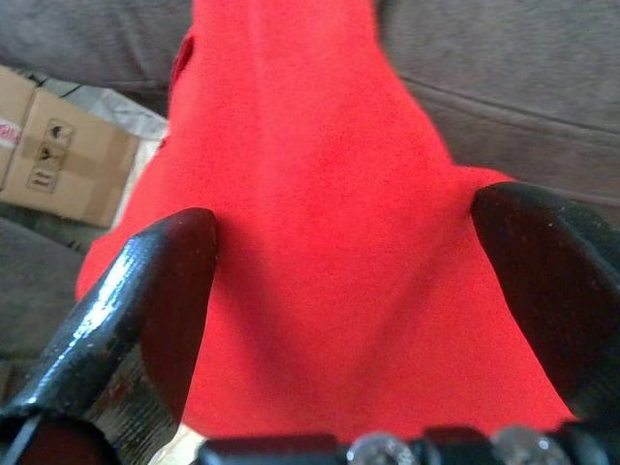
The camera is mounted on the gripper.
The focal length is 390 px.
Question: Camera distance of the cardboard box at (57,160), in millimetres?
Answer: About 830mm

Question: Need depth of the surface at (237,247) from the camera. Answer in millimetres.
Answer: About 100mm

Question: Which is more close to camera, the surface at (595,313) or the surface at (454,221)?
Answer: The surface at (595,313)

Question: Checking: how far is the surface at (107,286) from my camera right now, in millimetres?
Answer: About 63mm

Question: What is the distance between the surface at (350,273) and the cardboard box at (57,160), measured point to point, in millimetres?
Answer: About 925mm

Question: Is the surface at (350,273) in front of the surface at (530,114), as seen from the camera?
Answer: Yes

